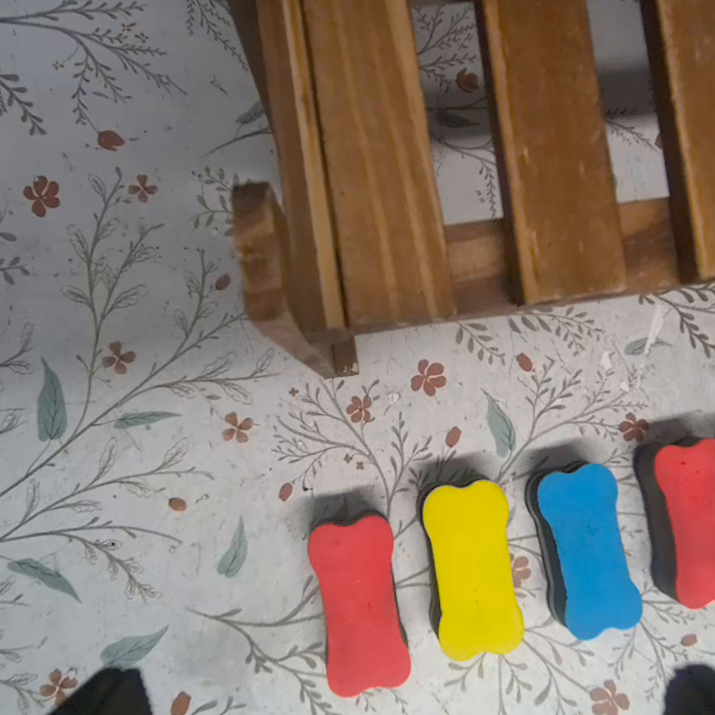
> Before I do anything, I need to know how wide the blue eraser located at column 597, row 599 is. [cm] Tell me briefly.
Something like 3.4 cm.
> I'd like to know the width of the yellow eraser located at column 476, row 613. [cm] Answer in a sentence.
It measures about 3.3 cm.
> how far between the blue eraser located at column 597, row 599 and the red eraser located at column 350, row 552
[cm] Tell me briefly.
About 11.1 cm apart.
